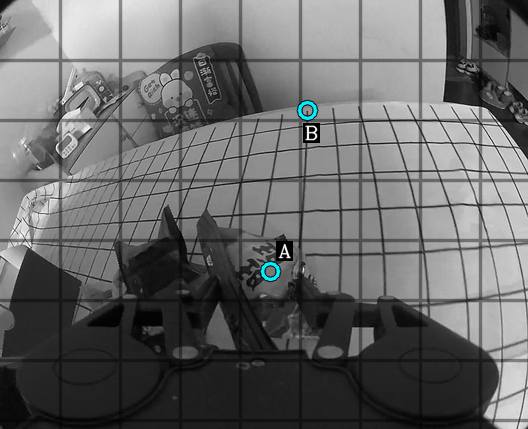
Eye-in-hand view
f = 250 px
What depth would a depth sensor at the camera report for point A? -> The camera is 120 mm from point A.
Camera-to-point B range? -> I'd say 325 mm.
